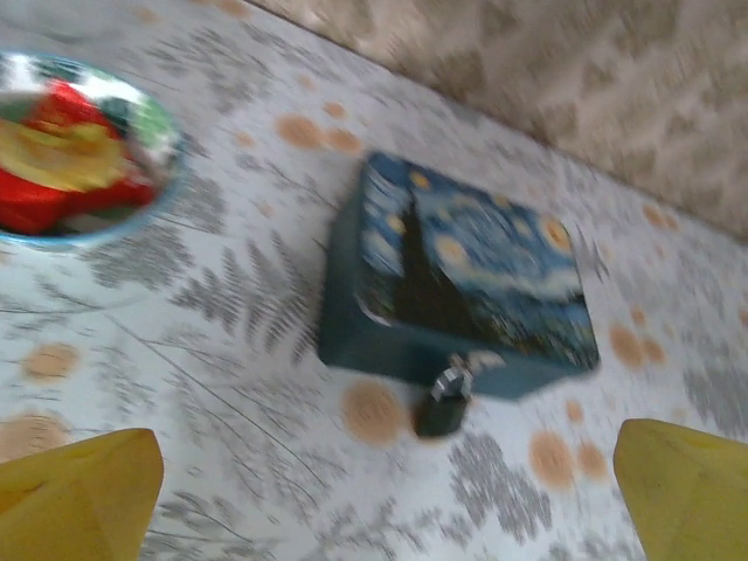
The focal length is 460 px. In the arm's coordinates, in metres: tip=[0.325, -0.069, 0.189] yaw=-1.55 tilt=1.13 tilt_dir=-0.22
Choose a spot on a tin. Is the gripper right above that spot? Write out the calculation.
Tin: pixel (468, 282)
Spot straight below the gripper: (226, 539)
Gap right in the picture ≈ 0.104 m
Gap up in the picture ≈ 0.133 m
Picture right, in the arm's axes = (cos(yaw), sin(yaw)) = (cos(-1.55), sin(-1.55)) = (0.021, -1.000)
Picture up, in the arm's axes = (-sin(yaw), cos(yaw)) = (1.000, 0.021)
Move = gap right · picture right + gap up · picture up = 0.104 · (0.021, -1.000) + 0.133 · (1.000, 0.021) = (0.135, -0.101) m
Target = tip + move = (0.325, -0.069) + (0.135, -0.101) = (0.460, -0.170) m
Distance to move = √(0.135² + (-0.101)²) = 0.169 m
Lined up (within 0.02 m)? 0.169 ≥ 0.02, so no
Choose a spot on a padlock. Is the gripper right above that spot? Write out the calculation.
Padlock: pixel (444, 404)
Spot straight below the gripper: (226, 539)
Gap right in the picture ≈ 0.112 m
Gap up in the picture ≈ 0.074 m
Picture right, in the arm's axes = (cos(yaw), sin(yaw)) = (cos(-1.55), sin(-1.55)) = (0.021, -1.000)
Picture up, in the arm's axes = (-sin(yaw), cos(yaw)) = (1.000, 0.021)
Move = gap right · picture right + gap up · picture up = 0.112 · (0.021, -1.000) + 0.074 · (1.000, 0.021) = (0.076, -0.110) m
Target = tip + move = (0.325, -0.069) + (0.076, -0.110) = (0.401, -0.179) m
Distance to move = √(0.076² + (-0.110)²) = 0.134 m
Lined up (within 0.02 m)? 0.134 ≥ 0.02, so no
